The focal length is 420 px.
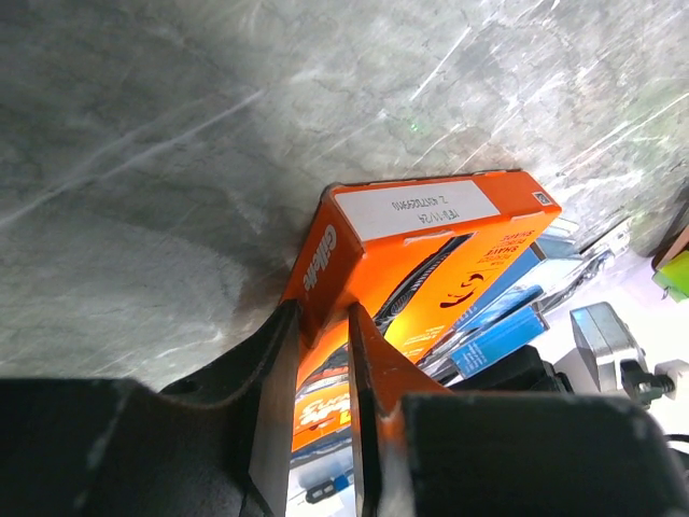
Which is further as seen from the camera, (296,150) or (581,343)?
(581,343)

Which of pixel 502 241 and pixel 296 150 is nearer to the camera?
pixel 296 150

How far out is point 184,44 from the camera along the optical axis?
7.0 cm

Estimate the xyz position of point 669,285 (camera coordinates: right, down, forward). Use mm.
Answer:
(473, 36, 604)

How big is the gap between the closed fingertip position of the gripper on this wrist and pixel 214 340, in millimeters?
46

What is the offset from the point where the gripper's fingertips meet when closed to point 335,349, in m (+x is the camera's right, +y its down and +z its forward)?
(0.003, 0.017, 0.018)

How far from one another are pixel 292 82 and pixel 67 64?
0.039 metres

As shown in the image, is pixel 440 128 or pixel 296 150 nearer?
pixel 296 150

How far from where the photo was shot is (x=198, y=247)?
113mm

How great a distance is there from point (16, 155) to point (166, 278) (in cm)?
5.2

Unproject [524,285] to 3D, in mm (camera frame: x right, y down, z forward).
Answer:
(105, 14, 243)

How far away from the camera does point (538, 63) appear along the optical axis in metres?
0.122

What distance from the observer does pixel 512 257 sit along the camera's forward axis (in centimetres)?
18.3

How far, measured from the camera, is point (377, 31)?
87 millimetres

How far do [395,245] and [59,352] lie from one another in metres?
0.101

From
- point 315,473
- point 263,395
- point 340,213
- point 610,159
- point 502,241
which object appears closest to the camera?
point 263,395

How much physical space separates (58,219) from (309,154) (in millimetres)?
56

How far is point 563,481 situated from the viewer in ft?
0.095

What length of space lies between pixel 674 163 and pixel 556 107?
0.680 ft

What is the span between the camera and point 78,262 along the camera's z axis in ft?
0.315

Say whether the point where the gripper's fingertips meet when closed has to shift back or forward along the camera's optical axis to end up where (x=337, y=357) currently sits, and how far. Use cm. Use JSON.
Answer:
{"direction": "forward", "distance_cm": 2.8}

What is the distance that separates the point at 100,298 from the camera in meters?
0.110

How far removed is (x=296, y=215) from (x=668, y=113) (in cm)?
20.2

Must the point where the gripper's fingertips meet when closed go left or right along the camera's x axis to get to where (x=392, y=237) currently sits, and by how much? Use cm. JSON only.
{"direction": "right", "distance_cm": 2.0}

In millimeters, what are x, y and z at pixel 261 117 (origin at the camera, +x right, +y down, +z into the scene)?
(-17, -30, 89)

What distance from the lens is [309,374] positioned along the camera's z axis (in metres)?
0.177

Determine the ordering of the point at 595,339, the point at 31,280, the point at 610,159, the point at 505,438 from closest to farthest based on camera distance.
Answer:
1. the point at 505,438
2. the point at 31,280
3. the point at 610,159
4. the point at 595,339
